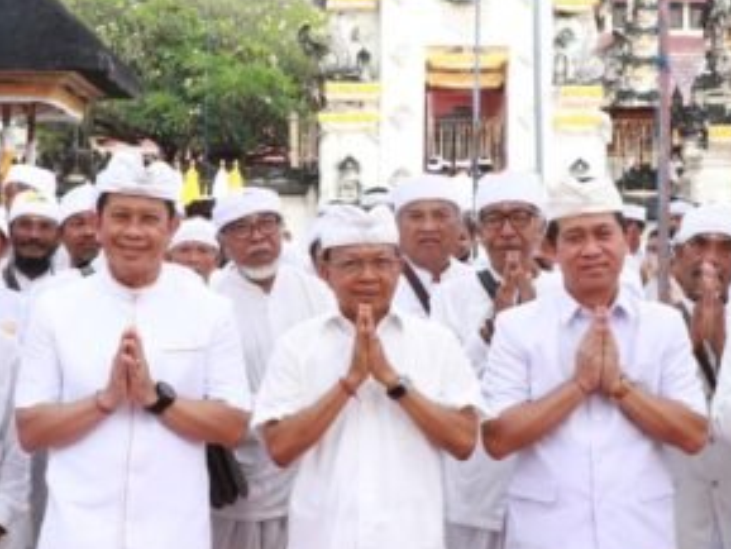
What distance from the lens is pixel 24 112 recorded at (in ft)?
55.5

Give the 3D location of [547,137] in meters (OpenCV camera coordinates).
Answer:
(2.47, -1.86, 21.08)

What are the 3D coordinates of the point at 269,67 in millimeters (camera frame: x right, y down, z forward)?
(-2026, -4350, 32148)

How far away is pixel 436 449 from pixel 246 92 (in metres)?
27.2

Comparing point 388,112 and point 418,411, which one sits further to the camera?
point 388,112

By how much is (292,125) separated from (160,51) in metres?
3.16

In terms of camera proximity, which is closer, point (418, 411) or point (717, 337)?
point (418, 411)

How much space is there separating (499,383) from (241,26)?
29349 millimetres

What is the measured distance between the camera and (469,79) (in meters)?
22.5

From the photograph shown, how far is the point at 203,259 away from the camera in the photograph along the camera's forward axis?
6.02m

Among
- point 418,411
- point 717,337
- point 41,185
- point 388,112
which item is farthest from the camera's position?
point 388,112

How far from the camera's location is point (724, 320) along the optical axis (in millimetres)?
5218

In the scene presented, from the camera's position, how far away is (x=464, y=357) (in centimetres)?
455

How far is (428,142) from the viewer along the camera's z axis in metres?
24.7

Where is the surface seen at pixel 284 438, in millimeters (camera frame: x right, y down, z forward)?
(-229, 464, 4304)

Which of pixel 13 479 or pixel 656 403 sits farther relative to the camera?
pixel 13 479

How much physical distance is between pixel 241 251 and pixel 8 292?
933 mm

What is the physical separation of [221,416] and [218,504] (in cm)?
62

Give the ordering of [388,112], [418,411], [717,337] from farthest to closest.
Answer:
1. [388,112]
2. [717,337]
3. [418,411]

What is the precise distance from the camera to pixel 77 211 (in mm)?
6370

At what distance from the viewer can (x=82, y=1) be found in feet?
106

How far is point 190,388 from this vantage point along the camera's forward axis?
14.3ft

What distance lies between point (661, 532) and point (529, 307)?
0.76 metres
